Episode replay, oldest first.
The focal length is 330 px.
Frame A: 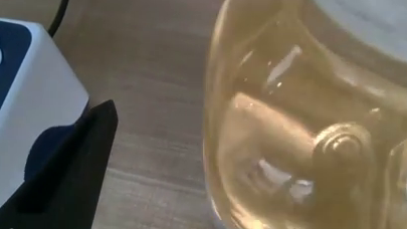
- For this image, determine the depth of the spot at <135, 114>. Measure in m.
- 0.213 m
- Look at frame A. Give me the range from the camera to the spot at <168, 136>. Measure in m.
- 0.204 m
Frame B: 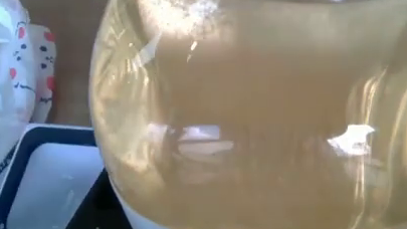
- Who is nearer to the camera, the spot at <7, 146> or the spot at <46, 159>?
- the spot at <46, 159>
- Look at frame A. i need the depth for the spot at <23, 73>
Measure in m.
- 0.150 m
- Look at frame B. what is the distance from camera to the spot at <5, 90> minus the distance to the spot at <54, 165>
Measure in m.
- 0.086 m
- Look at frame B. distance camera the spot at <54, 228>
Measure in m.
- 0.209 m
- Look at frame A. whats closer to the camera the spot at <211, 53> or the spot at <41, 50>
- the spot at <41, 50>
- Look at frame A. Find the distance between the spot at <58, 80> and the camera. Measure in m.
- 0.172 m
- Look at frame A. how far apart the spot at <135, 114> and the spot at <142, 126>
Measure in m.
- 0.011 m
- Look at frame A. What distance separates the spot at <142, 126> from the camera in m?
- 0.208 m
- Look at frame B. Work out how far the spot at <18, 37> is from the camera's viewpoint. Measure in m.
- 0.329 m
